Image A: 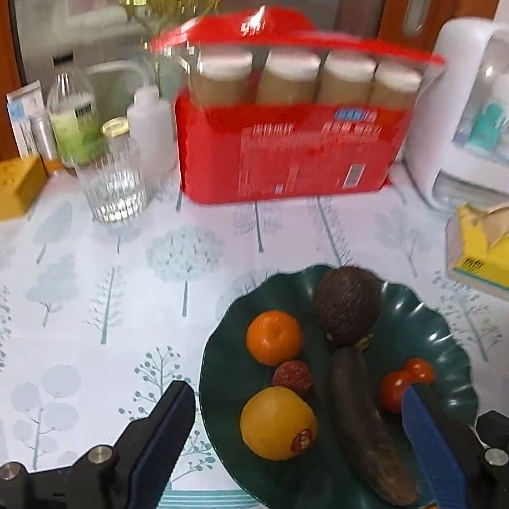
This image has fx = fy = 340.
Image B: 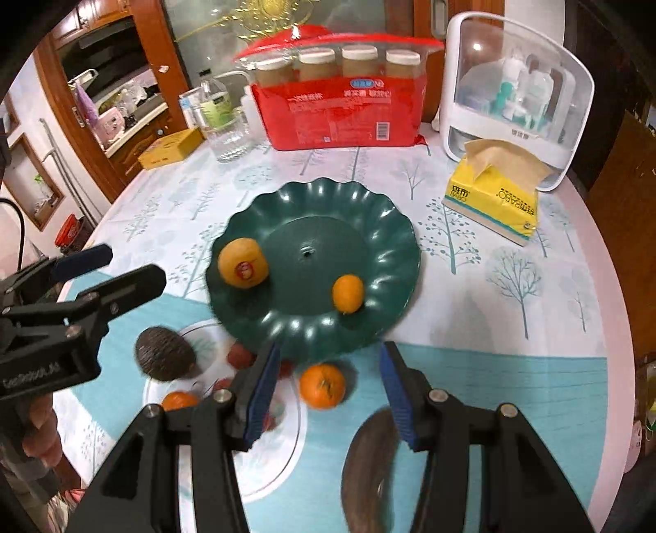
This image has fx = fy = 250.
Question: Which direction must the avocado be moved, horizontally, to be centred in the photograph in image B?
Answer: Right

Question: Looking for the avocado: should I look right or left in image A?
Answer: Right

